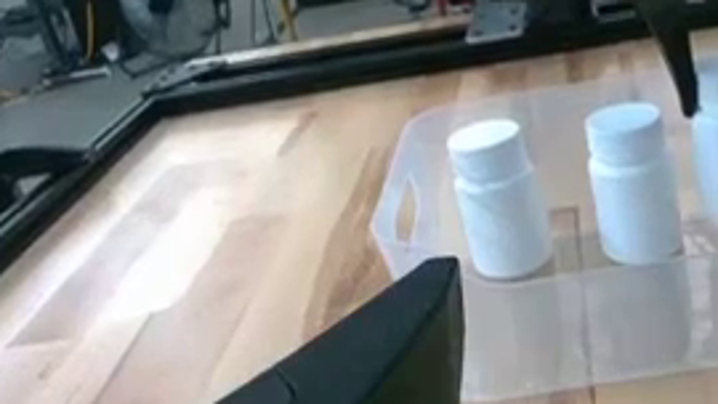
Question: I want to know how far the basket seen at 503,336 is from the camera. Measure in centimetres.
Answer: The camera is 34.5 centimetres from the basket seen at 503,336.

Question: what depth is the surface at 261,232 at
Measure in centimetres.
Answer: About 60.8 centimetres.

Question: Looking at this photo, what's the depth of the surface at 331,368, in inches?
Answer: Approximately 3.1 inches.

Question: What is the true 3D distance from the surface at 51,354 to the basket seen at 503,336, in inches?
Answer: 11.7 inches

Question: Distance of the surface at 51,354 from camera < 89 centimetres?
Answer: yes

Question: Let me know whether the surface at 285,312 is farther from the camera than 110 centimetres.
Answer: no

